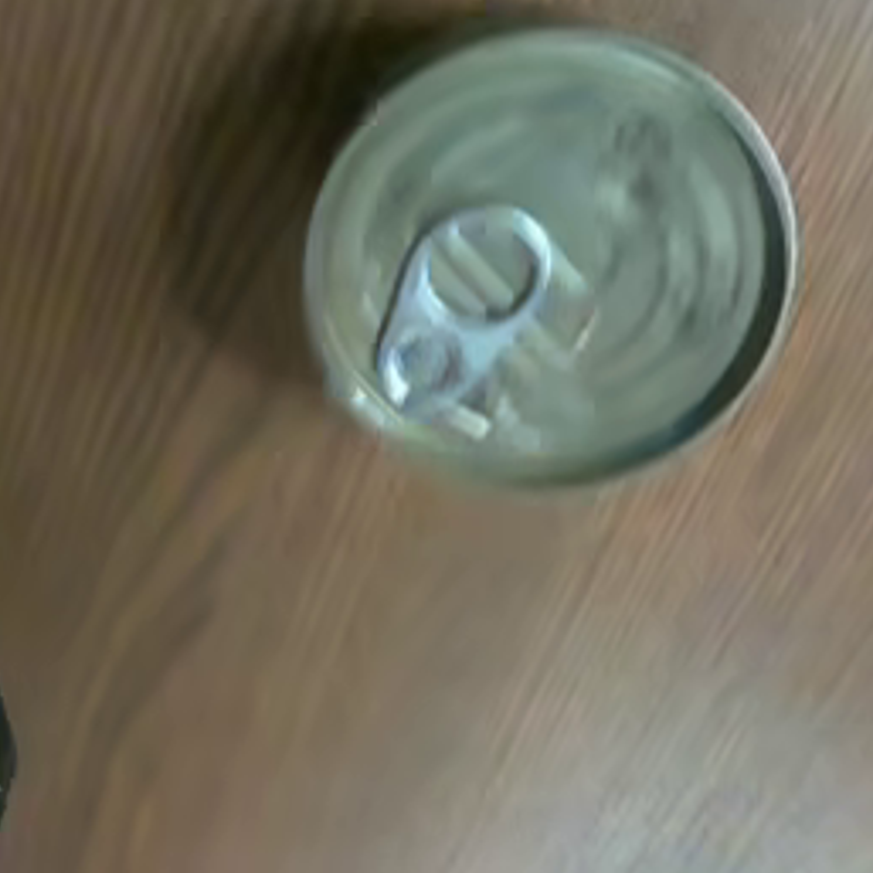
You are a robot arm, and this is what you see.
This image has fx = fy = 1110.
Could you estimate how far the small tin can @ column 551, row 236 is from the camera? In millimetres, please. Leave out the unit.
171

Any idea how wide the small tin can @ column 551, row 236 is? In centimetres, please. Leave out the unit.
7.5

